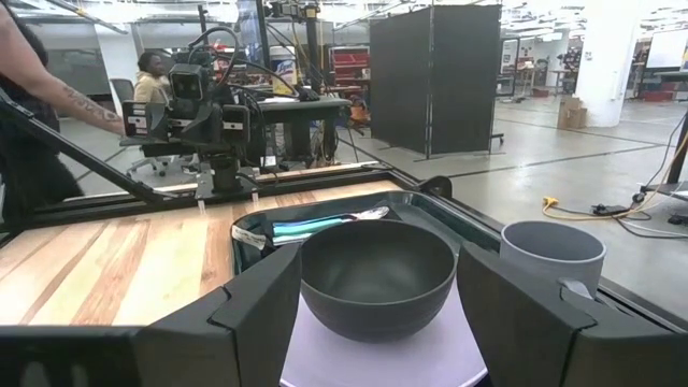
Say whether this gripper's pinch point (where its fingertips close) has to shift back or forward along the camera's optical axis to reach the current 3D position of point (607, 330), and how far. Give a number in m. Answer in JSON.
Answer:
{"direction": "back", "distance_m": 0.052}

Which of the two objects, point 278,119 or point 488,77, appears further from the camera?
point 488,77

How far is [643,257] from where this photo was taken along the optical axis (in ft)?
7.451

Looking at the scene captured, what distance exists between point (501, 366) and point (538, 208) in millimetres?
3421

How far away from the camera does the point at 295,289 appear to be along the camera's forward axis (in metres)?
0.097

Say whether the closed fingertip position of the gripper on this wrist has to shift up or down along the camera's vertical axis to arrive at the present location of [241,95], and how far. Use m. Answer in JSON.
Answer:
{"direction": "up", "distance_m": 0.196}

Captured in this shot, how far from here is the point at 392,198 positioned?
67.5cm

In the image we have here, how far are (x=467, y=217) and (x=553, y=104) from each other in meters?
6.302

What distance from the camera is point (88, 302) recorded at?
41.0cm

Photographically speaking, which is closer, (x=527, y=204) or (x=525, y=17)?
(x=527, y=204)

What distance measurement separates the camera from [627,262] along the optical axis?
2.222 metres

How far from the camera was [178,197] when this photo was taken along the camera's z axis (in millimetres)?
699

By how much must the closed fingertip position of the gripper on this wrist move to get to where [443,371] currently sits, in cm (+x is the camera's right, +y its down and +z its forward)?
(6.9, 12.5, 17.6)

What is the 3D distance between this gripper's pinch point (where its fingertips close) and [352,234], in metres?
0.276

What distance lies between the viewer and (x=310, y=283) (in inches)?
13.21

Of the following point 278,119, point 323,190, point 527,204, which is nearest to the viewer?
point 323,190

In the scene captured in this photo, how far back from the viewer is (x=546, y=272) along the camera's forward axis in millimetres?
294

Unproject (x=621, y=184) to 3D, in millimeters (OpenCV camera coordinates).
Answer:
(2803, -124, 3513)

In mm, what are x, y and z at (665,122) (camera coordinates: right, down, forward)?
(4974, -1160, 5380)

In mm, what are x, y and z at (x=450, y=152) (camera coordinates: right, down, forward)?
(1409, -596, 4684)

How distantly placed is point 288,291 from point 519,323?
54 mm

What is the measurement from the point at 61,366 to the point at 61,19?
5.605 metres

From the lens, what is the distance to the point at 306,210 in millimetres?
629

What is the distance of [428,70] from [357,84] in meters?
1.345

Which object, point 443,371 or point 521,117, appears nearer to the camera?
point 443,371

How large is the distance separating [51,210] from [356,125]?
208.20 inches

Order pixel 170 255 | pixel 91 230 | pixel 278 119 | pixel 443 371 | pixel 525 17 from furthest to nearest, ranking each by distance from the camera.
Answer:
pixel 525 17 → pixel 278 119 → pixel 91 230 → pixel 170 255 → pixel 443 371
